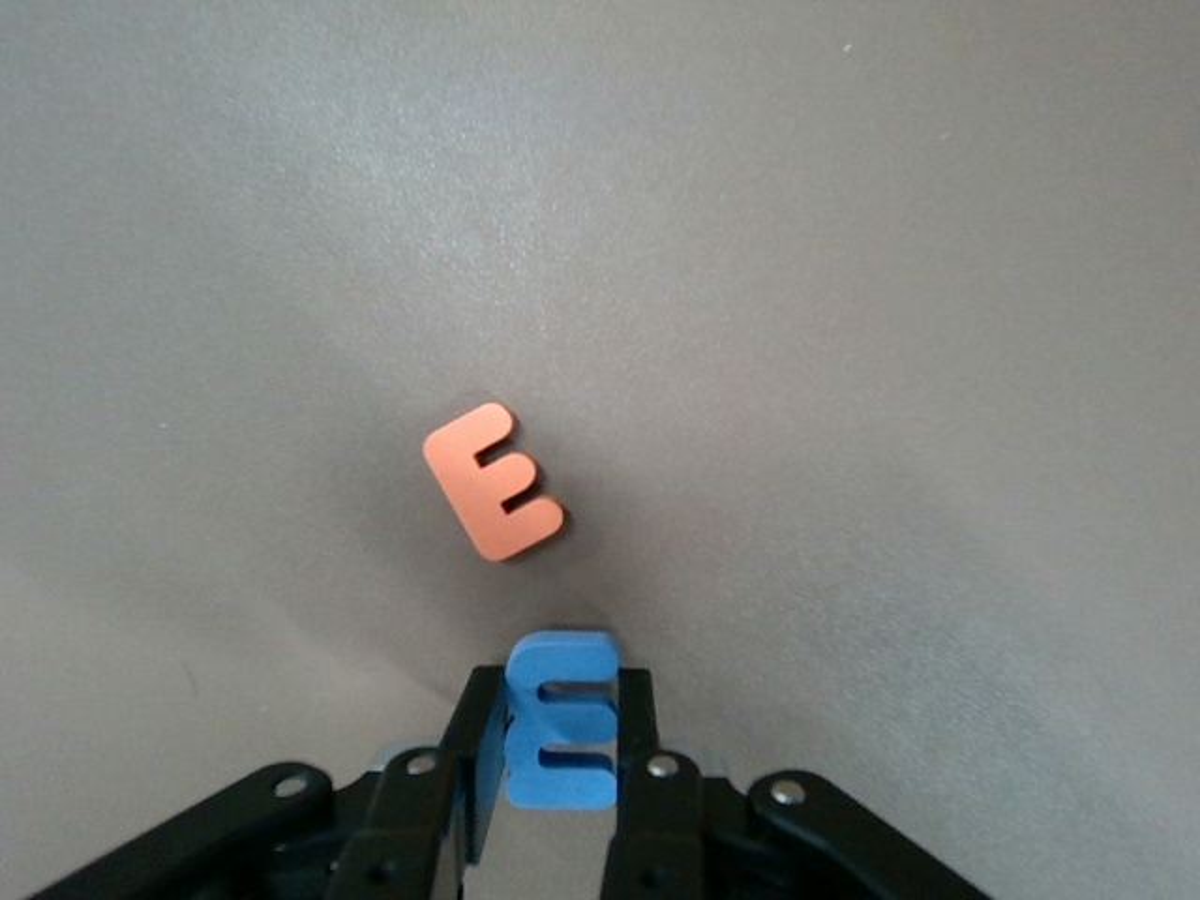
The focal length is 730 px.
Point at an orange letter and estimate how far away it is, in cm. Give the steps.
Position in the image: (477, 488)
Opposite edges: (458, 418), (528, 546)
Size in pixels = √((528 - 458)² + (546 - 418)²) = 146 px
Physical size ≈ 3.1 cm
Depth = focal length · physical size / size in pixels = 730 · 3.1 / 146 = 15.5 cm
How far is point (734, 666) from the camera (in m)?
0.169
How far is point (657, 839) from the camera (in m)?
0.093
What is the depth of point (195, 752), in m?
0.170
